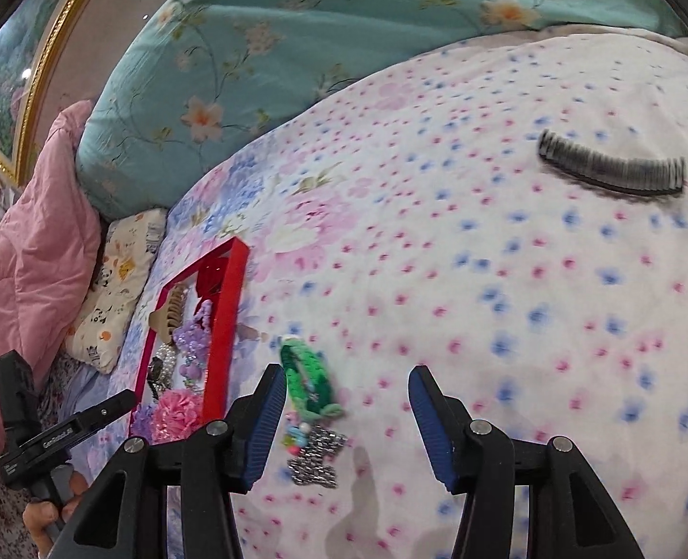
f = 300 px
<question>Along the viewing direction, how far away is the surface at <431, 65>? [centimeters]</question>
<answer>Approx. 34.6 cm</answer>
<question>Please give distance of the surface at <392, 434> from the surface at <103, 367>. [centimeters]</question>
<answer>Approx. 65.4 cm</answer>
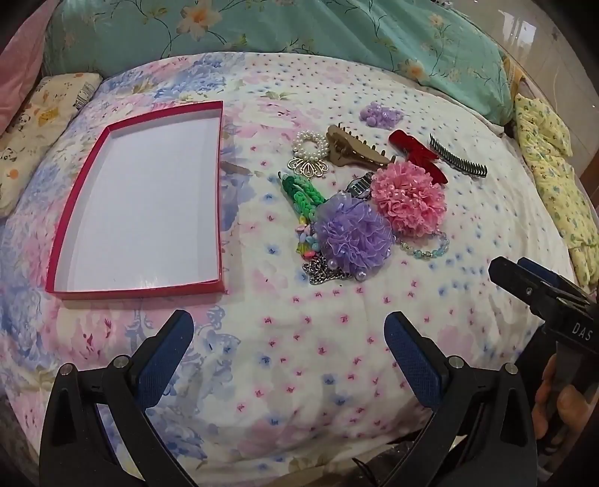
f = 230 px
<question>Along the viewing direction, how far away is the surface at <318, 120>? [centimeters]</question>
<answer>Approx. 35.5 cm</answer>
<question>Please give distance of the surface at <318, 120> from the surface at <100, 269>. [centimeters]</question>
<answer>Approx. 38.7 cm</answer>
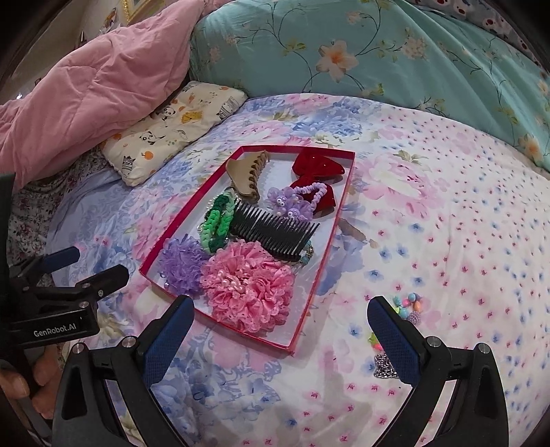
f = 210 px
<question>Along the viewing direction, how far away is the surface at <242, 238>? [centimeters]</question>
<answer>Approx. 24.9 cm</answer>
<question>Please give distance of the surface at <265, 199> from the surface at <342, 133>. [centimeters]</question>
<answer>Approx. 23.4 cm</answer>
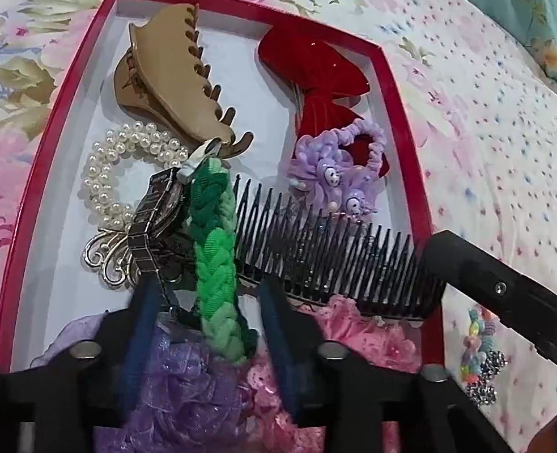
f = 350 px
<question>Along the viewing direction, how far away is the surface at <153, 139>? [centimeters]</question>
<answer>Approx. 16.4 cm</answer>
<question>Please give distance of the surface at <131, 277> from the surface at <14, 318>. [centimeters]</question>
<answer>Approx. 5.6 cm</answer>
